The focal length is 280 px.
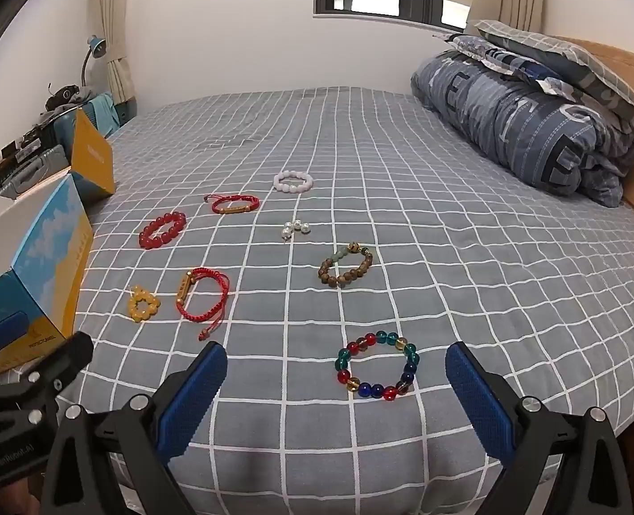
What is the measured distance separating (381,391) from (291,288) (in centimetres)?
12.9

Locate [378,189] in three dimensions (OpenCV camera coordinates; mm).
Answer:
(98, -109, 424)

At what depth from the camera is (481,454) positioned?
0.128 meters

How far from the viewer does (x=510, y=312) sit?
0.227 metres

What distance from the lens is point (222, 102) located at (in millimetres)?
1026

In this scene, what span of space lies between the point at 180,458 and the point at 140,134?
1.183 meters

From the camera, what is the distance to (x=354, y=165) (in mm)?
524

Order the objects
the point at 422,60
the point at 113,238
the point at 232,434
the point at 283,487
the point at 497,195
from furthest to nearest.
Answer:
the point at 422,60, the point at 497,195, the point at 113,238, the point at 232,434, the point at 283,487

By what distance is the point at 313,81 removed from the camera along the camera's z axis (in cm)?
107.9

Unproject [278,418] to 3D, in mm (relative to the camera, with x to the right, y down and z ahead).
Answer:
(-28, 110, 164)

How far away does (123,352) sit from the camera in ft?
0.644

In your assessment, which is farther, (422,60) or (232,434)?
(422,60)

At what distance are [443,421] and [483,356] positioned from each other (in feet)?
0.247

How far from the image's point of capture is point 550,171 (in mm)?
417

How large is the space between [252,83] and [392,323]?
1.277 metres

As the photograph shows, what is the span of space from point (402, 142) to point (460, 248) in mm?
478

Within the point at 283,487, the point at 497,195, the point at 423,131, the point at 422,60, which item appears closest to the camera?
the point at 283,487

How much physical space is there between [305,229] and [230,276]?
0.106 m

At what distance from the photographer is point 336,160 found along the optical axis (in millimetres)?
545

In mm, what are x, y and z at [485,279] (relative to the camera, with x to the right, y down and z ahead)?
(187, 23, 265)

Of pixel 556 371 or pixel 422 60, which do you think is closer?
pixel 556 371

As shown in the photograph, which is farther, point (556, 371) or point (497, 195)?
point (497, 195)

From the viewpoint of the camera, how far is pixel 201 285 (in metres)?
0.266
